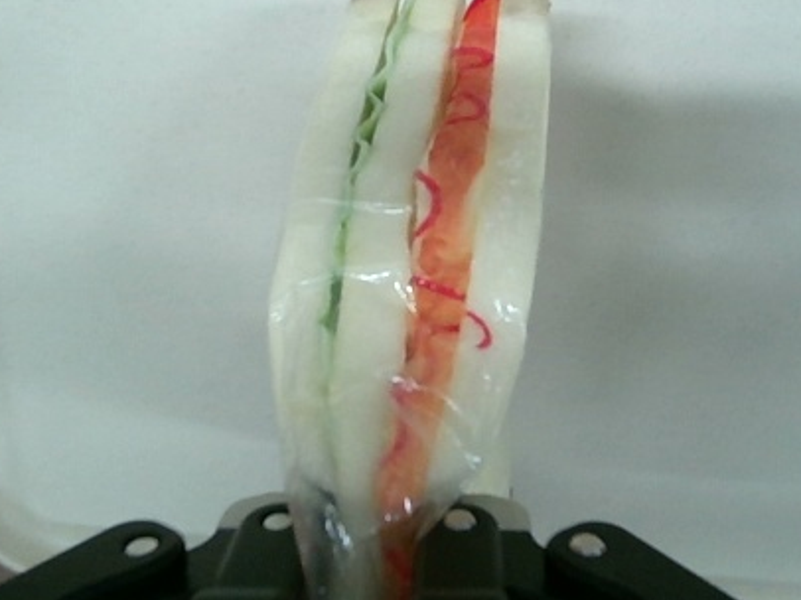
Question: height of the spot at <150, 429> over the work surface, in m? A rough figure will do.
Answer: Its height is 0.00 m.

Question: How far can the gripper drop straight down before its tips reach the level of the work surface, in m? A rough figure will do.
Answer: The drop is 0.10 m.

